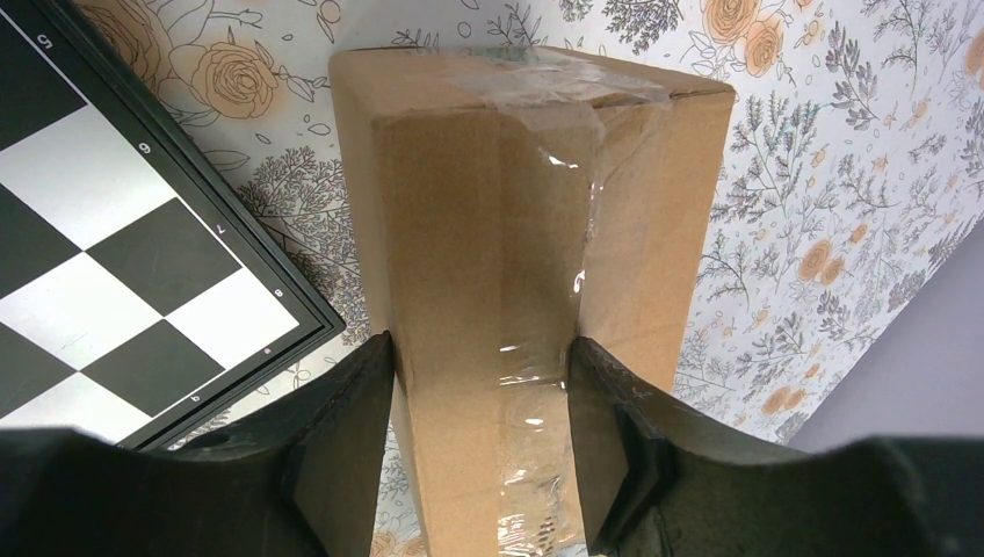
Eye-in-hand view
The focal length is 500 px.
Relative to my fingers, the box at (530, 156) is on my right.
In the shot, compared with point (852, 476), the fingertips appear higher.
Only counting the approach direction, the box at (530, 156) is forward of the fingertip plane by 0.010 meters.
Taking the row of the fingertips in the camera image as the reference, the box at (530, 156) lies above it.
